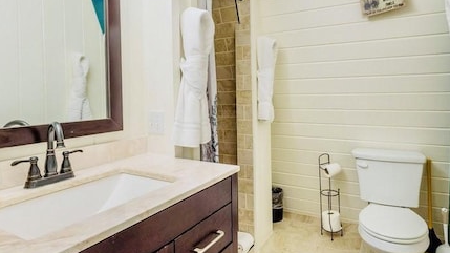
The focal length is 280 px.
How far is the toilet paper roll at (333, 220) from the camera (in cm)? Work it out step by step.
Endpoints: (332, 210), (332, 232)
Real span ≈ 18.2 cm
Span in the image = 232 − 210 = 22 px
Distance = focal length × real span ÷ span in the image = 280 × 18.2 ÷ 22 = 231.6 cm
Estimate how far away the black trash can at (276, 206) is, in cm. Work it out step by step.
Endpoints: (277, 186), (277, 222)
Real span ≈ 33.2 cm
Span in the image = 222 − 186 = 36 px
Distance = focal length × real span ÷ span in the image = 280 × 33.2 ÷ 36 = 258.2 cm
